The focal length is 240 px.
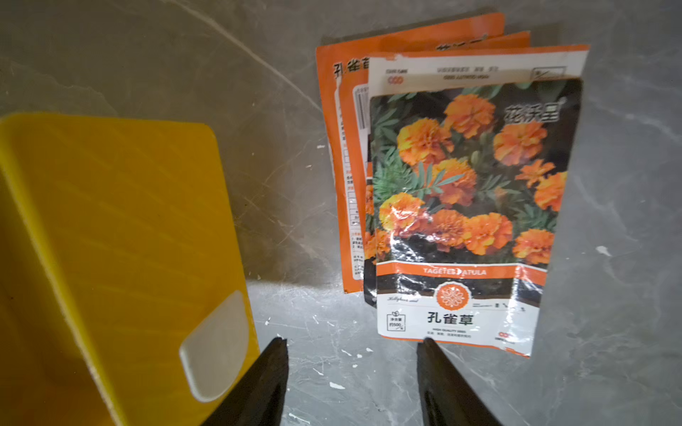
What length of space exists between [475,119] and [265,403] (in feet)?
0.53

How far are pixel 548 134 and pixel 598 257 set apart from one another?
0.10 metres

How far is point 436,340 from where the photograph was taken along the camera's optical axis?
0.645 feet

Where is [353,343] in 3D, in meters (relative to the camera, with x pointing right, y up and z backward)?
(0.005, -0.116, -0.230)

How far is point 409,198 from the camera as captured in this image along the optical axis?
0.16m

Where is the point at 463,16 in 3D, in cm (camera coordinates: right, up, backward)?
(6.9, 11.1, -14.4)

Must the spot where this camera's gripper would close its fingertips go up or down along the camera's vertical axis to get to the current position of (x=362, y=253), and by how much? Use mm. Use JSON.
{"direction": "up", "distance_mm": 20}

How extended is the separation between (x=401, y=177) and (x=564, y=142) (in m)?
0.09

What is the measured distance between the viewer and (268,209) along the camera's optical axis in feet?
0.68

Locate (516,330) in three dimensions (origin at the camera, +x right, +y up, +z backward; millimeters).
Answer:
(123, -80, -175)

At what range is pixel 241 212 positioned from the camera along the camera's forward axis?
212mm

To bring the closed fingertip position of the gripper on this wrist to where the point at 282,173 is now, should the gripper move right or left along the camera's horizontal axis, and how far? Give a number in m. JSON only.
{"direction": "left", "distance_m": 0.053}

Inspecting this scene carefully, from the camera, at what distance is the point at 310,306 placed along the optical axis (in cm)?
22.7

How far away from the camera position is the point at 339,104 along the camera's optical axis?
16.7cm

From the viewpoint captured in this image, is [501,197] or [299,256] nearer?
[501,197]

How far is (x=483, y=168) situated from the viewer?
14.8cm

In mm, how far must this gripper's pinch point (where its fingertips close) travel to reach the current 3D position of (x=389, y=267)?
93

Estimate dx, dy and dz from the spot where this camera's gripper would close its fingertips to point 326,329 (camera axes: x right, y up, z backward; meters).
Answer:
(-0.021, -0.053, -0.136)

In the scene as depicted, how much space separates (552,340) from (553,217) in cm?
10.8

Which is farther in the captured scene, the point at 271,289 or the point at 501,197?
the point at 271,289

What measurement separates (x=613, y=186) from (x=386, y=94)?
155 millimetres

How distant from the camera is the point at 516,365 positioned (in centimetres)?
20.3

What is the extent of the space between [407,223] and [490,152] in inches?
2.52

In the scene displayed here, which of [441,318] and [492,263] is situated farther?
[441,318]

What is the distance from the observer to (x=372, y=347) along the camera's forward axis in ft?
0.75
